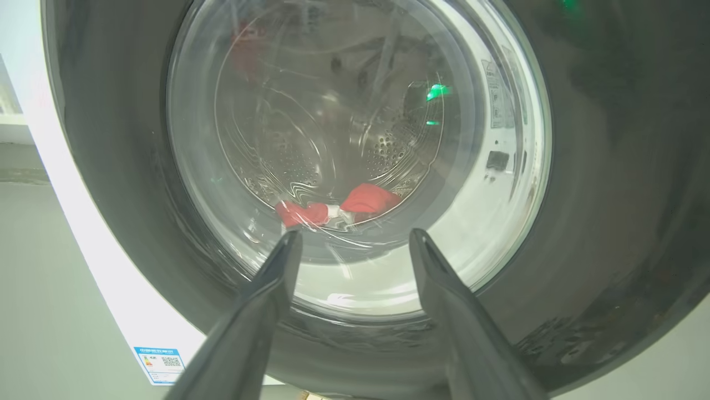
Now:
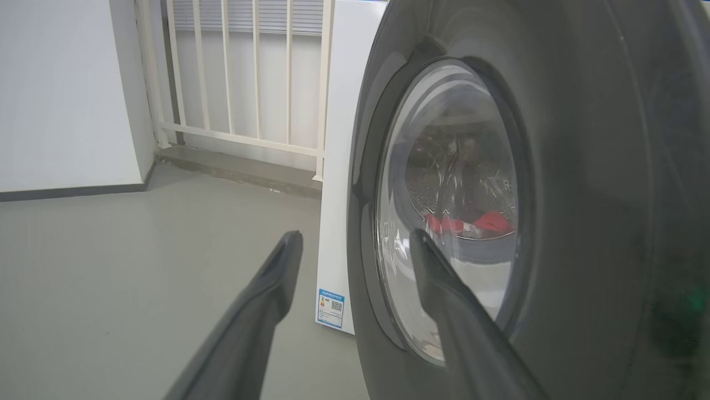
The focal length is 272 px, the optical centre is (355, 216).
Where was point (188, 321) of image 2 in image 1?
out of view
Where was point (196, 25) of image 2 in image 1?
out of view
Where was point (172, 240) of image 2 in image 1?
out of view
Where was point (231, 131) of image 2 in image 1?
out of view
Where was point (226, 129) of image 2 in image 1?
out of view
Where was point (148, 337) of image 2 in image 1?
out of view
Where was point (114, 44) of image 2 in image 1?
out of view
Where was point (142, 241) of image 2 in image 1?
out of view
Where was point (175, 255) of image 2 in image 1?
out of view
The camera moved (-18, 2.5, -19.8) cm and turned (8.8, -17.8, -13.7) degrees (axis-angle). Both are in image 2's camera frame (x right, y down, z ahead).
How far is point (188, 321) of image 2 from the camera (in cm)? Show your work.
Same point in image 1: out of view, so can't triangulate
Estimated depth ≈ 71.0 cm
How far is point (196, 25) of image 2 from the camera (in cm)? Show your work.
Same point in image 1: out of view, so can't triangulate
Estimated depth ≈ 129.4 cm
